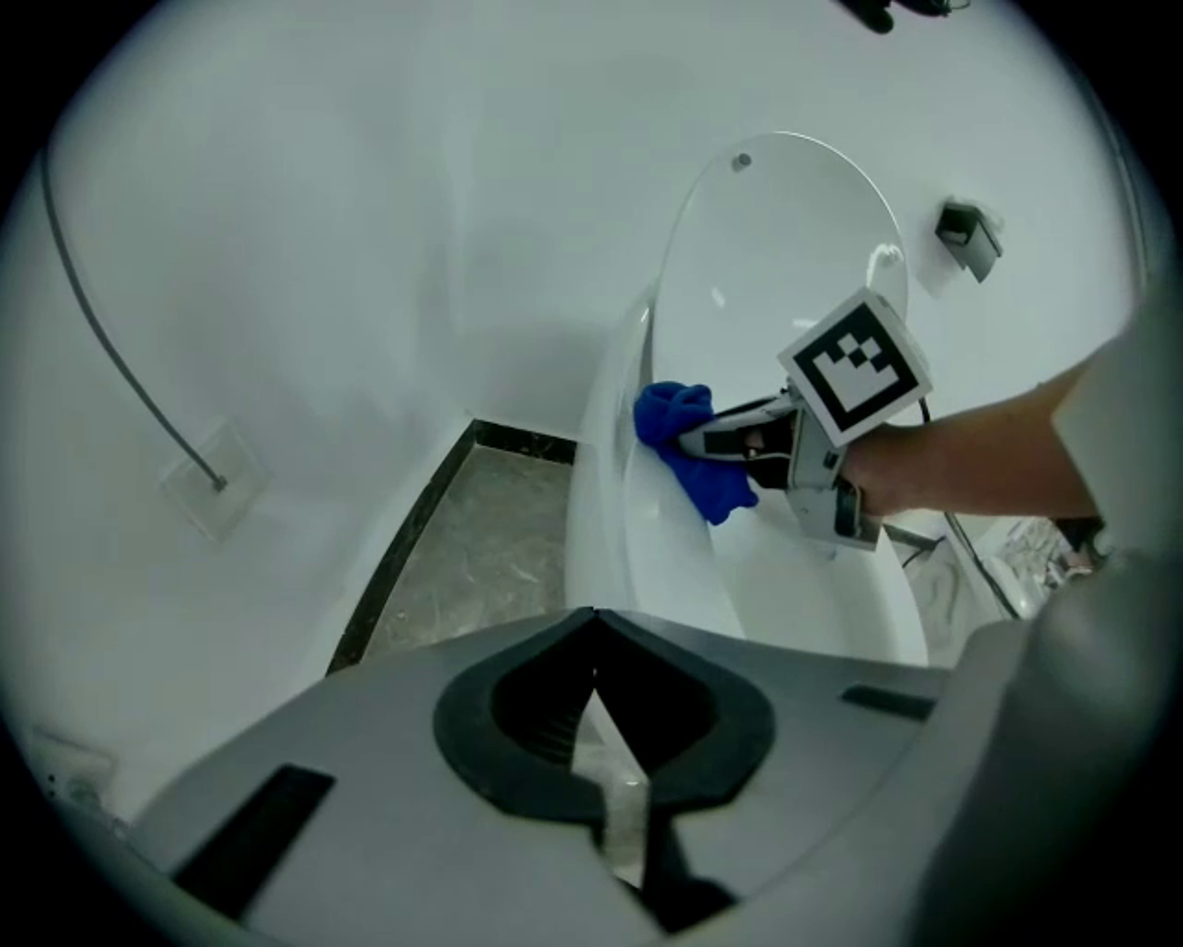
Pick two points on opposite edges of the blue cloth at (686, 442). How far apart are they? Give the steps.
True span ≈ 13.4 cm
Edge pixels: (660, 384), (722, 521)
Apparent span = √((722 - 660)² + (521 - 384)²) = 150 px
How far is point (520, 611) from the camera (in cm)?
51.1
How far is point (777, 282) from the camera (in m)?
0.26
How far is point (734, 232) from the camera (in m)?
0.23
